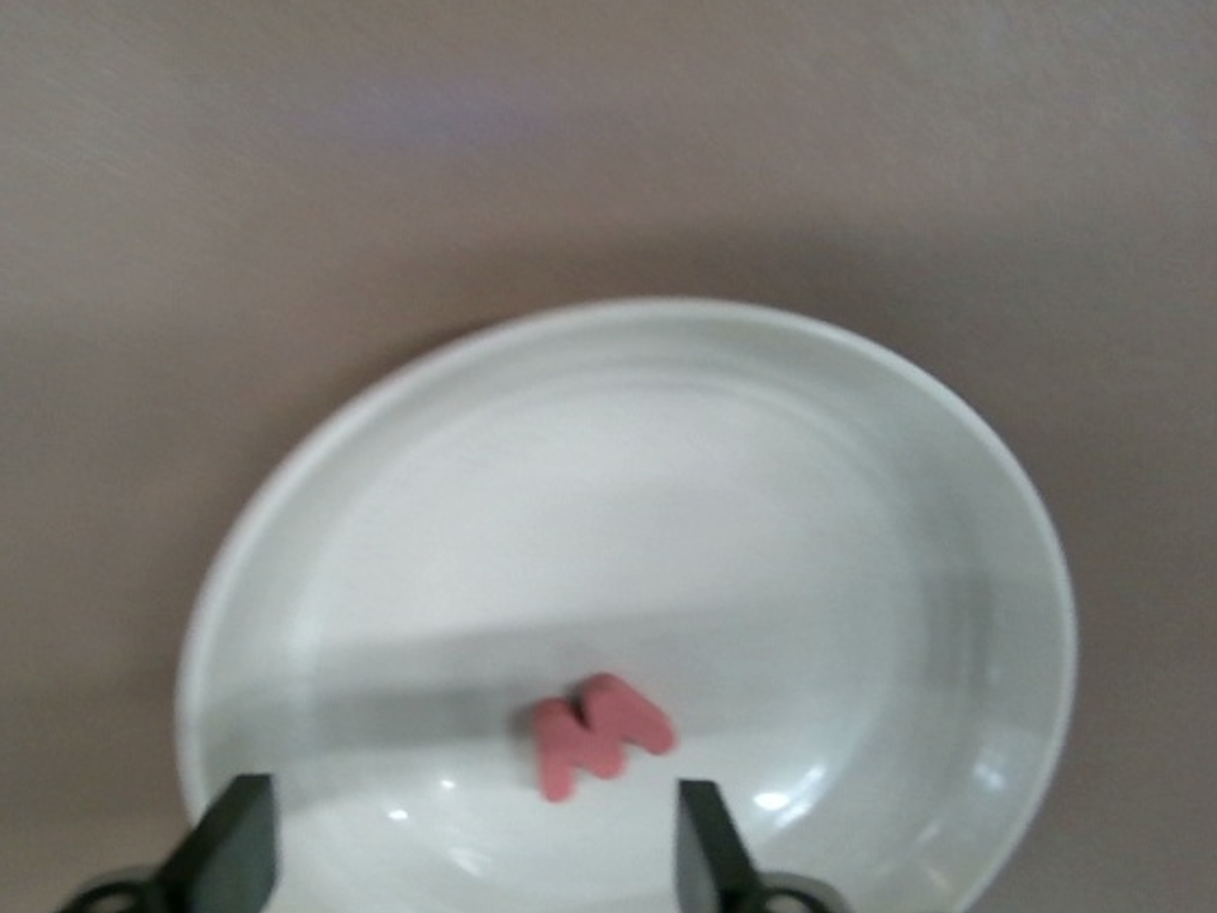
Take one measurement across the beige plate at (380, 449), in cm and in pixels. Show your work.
Physical size ≈ 19.2 cm
Edges: (184, 798), (1049, 519)
Size in pixels = √((1049 - 184)² + (798 - 519)²) = 909 px
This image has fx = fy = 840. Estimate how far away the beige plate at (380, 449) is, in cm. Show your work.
Depth = focal length · physical size / size in pixels = 840 · 19.2 / 909 = 17.7 cm
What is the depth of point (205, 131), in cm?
16.0
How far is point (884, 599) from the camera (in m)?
0.200
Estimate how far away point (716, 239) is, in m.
0.175
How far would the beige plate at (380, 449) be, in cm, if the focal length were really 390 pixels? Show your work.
Depth = focal length · physical size / size in pixels = 390 · 19.2 / 909 = 8.2 cm
